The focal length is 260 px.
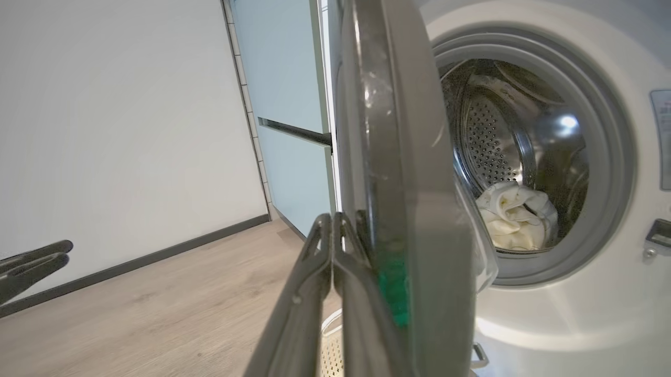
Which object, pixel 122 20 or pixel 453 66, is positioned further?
pixel 122 20

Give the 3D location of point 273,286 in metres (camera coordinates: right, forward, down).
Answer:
(-0.200, 0.852, 0.329)

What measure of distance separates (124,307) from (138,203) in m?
0.374

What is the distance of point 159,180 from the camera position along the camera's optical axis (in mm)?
995

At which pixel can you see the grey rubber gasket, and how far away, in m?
(613, 157), 0.202 m

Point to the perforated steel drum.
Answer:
(493, 141)

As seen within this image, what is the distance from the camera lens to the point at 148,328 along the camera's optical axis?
72.2 centimetres

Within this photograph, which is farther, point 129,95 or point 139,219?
point 139,219

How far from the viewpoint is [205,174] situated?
1095mm

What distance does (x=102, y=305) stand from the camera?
80.2cm

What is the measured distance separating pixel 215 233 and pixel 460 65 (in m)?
1.139

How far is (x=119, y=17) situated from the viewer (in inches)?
31.14

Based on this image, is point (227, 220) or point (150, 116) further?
point (227, 220)

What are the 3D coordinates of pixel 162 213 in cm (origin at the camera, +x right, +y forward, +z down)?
(-69.1, 102.6, 10.4)

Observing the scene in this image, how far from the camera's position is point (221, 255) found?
1.024 meters

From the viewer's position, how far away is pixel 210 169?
1.101 metres

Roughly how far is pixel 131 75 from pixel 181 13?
28.1 centimetres

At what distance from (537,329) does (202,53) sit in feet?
3.941

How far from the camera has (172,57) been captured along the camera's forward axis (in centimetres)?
91.2
